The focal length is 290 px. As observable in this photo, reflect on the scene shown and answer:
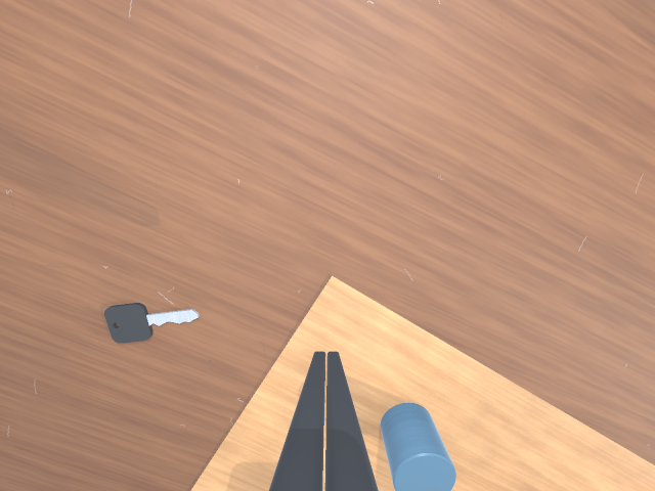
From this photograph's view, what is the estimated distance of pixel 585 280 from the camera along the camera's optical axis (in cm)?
19.1

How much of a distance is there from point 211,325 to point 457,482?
0.226 m

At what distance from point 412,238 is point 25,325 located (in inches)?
10.31

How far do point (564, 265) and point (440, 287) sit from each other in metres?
0.082

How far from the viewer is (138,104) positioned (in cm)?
16.2

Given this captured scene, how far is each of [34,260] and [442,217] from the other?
25.8cm

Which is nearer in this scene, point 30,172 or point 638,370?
point 30,172

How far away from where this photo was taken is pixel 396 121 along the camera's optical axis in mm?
167

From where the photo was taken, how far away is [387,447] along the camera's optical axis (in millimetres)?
190

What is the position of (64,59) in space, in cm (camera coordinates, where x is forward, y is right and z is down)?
(15.7, -14.3, -10.1)

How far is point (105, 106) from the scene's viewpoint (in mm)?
162

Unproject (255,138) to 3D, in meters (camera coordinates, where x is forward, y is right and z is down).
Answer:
(0.168, -0.042, -0.062)

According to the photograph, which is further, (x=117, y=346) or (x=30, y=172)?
(x=117, y=346)

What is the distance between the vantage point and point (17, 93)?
16.0 centimetres

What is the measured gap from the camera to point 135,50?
0.513 ft

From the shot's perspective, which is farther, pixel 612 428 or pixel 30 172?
pixel 612 428

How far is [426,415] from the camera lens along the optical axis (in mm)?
200
